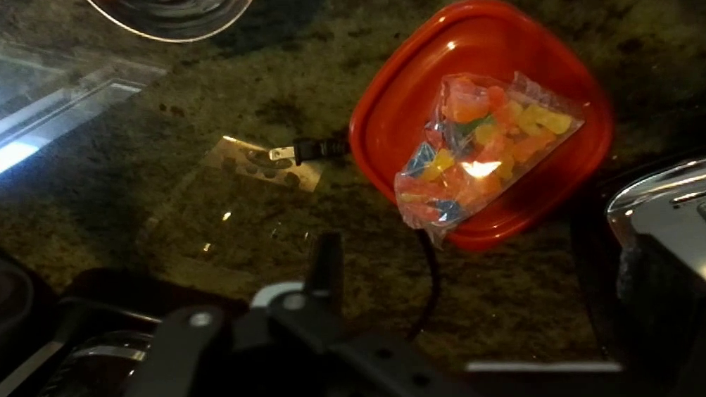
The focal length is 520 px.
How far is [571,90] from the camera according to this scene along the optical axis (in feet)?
1.058

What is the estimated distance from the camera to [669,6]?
0.979 feet

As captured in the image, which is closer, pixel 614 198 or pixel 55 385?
pixel 614 198

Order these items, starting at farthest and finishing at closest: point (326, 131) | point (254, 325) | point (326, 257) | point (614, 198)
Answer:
1. point (326, 131)
2. point (614, 198)
3. point (326, 257)
4. point (254, 325)

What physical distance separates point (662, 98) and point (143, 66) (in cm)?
35.5

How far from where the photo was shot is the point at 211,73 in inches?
14.65

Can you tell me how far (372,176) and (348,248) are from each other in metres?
0.086

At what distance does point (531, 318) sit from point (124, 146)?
363mm

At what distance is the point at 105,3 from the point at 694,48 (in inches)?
13.66

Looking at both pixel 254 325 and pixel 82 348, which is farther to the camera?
pixel 82 348

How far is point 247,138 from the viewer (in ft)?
1.293

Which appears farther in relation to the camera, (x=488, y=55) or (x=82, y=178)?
(x=82, y=178)

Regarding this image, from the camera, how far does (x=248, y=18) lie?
1.138ft

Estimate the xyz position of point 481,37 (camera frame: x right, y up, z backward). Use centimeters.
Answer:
(8.0, 10.0, -31.8)

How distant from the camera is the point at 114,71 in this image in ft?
1.260

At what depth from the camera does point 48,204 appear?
464 millimetres

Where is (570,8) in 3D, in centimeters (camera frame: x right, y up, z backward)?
(13.3, 11.6, -30.8)

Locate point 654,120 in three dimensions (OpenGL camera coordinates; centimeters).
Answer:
(20.2, 5.2, -33.4)

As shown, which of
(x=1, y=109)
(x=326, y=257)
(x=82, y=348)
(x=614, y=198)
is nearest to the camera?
(x=326, y=257)

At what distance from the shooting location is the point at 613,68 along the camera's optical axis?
1.057 ft

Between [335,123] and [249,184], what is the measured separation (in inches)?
3.61

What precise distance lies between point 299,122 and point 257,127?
0.107ft

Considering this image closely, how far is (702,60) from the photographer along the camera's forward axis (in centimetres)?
31.1
